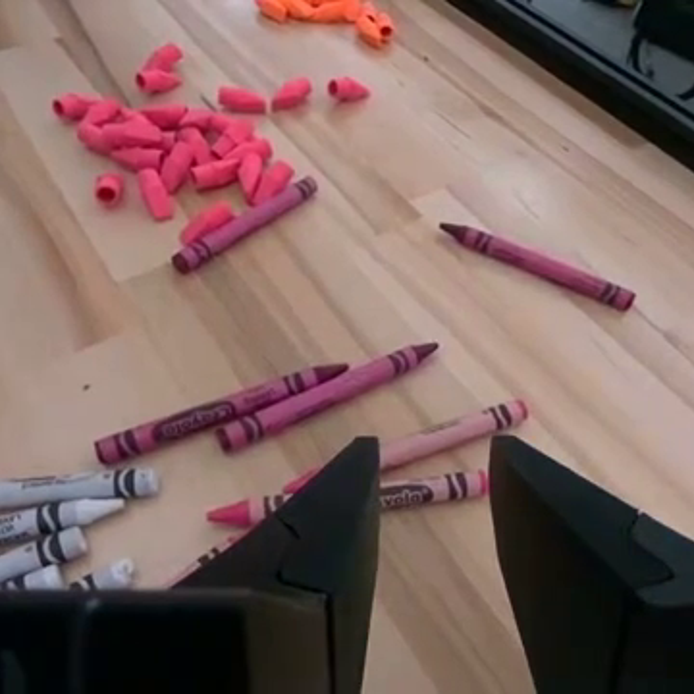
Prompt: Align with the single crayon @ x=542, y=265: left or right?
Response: right

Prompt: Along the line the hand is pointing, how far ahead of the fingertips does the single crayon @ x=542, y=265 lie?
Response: 7.0 inches

